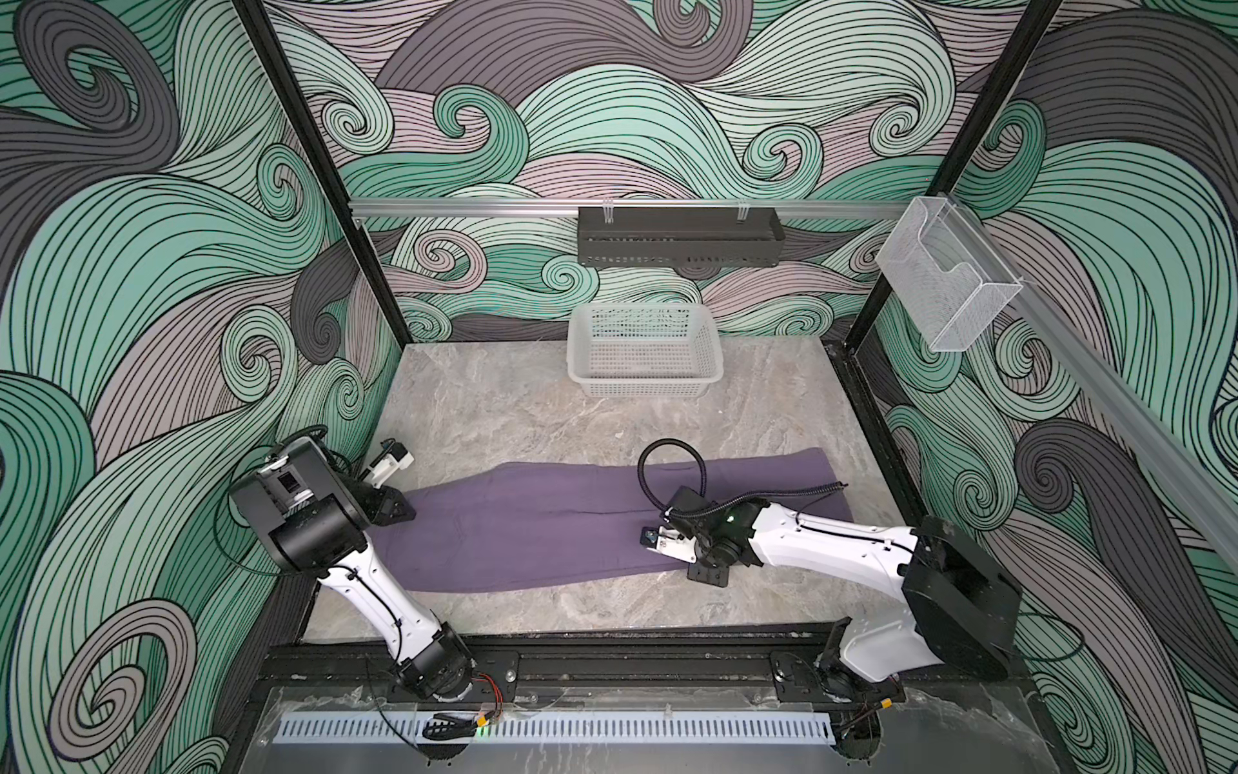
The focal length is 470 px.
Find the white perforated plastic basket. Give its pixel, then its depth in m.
(612, 349), 1.219 m
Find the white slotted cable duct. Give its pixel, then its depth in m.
(746, 733), 0.704 m
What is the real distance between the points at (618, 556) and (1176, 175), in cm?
93.0
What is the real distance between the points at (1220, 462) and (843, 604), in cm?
50.2
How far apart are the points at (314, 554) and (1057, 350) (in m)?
1.01
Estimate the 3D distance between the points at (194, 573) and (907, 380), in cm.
134.0
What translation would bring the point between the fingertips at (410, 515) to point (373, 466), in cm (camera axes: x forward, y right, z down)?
-7.3, -3.5, -10.9
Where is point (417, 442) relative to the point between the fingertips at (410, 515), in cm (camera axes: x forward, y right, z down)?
12.4, -3.7, -12.7
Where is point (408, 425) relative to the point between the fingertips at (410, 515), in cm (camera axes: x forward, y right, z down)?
15.9, -7.2, -16.1
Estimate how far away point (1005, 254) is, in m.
0.79
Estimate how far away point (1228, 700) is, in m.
0.52
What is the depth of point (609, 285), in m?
1.14
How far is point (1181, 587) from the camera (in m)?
0.56
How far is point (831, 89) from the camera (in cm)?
82.6
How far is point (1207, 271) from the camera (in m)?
0.54
